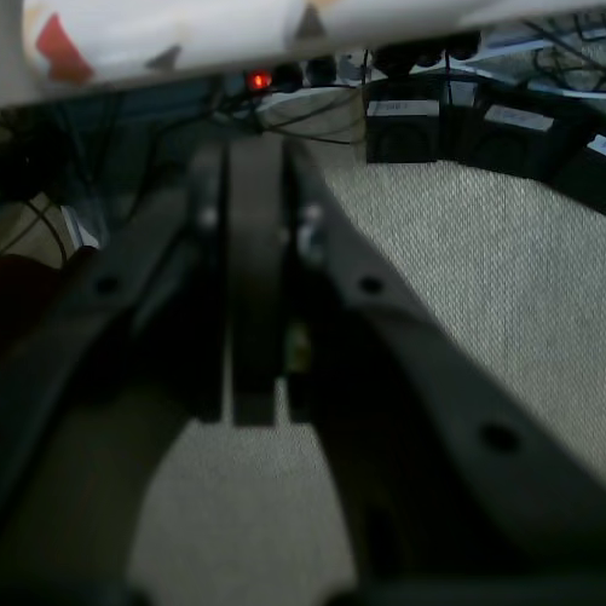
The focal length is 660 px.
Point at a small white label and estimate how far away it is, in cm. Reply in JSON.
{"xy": [505, 115], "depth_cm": 80.3}
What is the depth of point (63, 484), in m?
0.07
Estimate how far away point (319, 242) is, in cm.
9.5
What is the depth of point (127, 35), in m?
0.13
